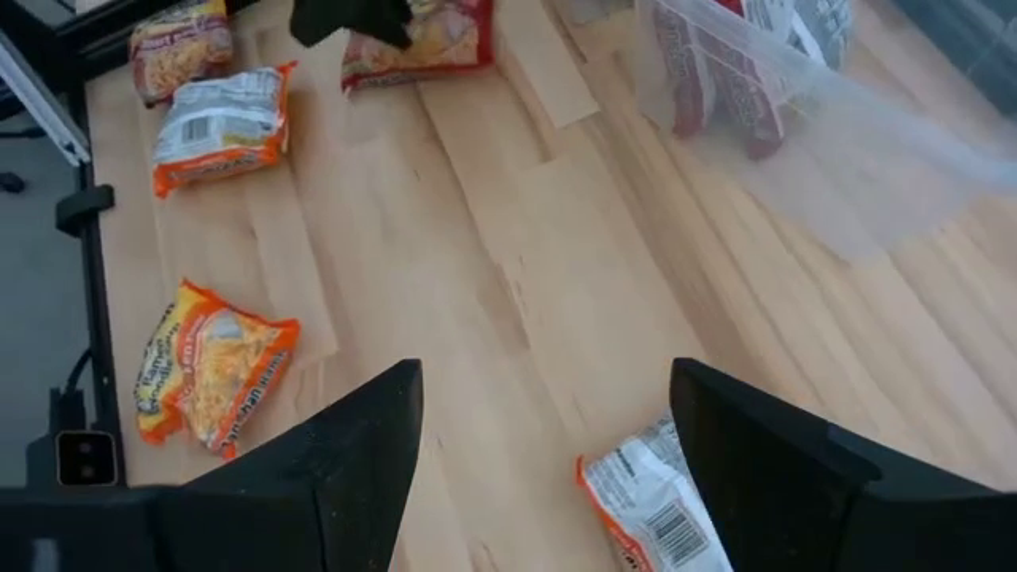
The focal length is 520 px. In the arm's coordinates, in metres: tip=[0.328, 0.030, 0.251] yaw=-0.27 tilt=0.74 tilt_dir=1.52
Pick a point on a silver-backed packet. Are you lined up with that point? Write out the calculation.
Silver-backed packet: at (650, 509)
Where the gripper would land if it went straight down: (597, 454)
Error right in the picture ~ 0.030 m
Error up in the picture ~ -0.033 m
Picture right, in the arm's axes = (cos(yaw), sin(yaw)) = (cos(-0.27), sin(-0.27)) = (0.964, -0.267)
Picture up, in the arm's axes = (-sin(yaw), cos(yaw)) = (0.267, 0.964)
Move = error right * picture right + error up * picture up = 0.030 * (0.964, -0.267) + (-0.033) * (0.267, 0.964) = (0.020, -0.040) m
Goal = tip + move = (0.328, 0.030) + (0.020, -0.040) = (0.348, -0.010) m
Distance to move = sqrt(0.020**2 + (-0.040)**2) = 0.045 m
Lined up (within 0.02 m)? 0.045 >= 0.02, so no
